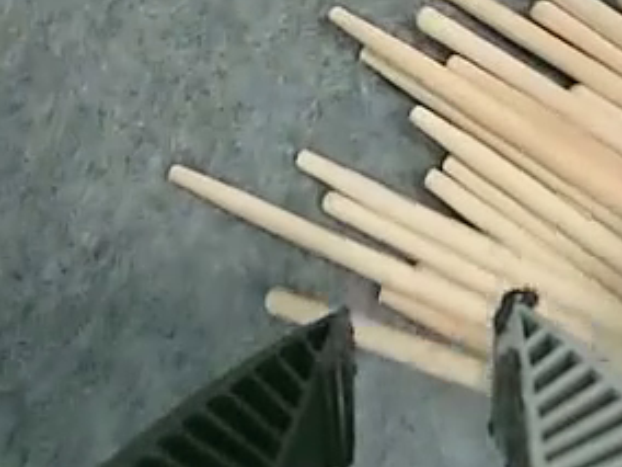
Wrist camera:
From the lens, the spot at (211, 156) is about 24.3 centimetres away.
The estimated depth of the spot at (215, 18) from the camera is 25.3 centimetres.
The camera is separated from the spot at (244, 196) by 23.3 centimetres.
